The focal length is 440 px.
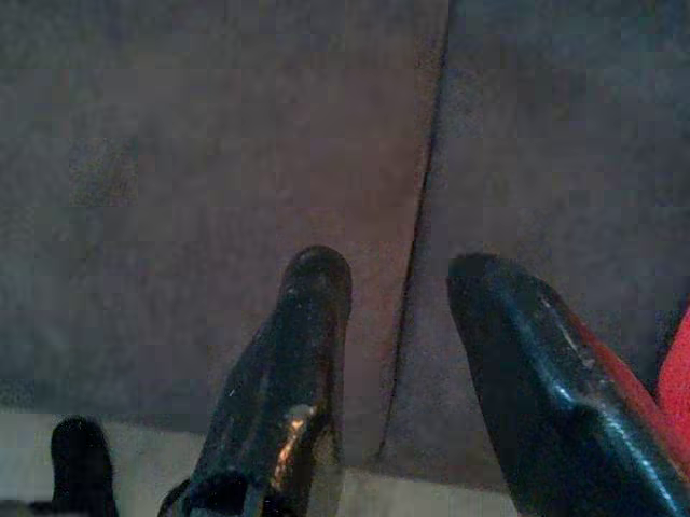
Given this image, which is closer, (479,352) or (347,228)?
(479,352)

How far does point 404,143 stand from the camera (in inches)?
9.44

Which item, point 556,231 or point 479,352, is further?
point 556,231

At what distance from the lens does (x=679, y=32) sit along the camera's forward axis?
0.235 metres

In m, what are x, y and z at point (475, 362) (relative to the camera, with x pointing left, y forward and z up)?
(-0.027, 0.089, -0.022)

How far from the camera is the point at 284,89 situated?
0.228 metres

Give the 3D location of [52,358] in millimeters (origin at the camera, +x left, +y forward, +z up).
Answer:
(155, 231, -54)

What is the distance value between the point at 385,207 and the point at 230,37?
0.401ft

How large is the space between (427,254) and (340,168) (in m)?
0.066

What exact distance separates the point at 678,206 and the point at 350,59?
0.186 m

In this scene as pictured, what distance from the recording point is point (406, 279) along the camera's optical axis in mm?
237

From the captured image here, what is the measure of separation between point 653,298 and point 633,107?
102 mm

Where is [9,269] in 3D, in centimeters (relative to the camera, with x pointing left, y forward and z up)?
(16.8, 21.7, -0.7)

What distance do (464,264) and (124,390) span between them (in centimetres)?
21.7

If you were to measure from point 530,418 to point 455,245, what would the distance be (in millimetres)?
175

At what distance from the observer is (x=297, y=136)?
0.744 feet

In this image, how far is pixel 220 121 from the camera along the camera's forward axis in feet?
0.728

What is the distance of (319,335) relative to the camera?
0.215ft

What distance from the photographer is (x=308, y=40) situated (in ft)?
0.767

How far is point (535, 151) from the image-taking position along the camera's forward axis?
232 mm
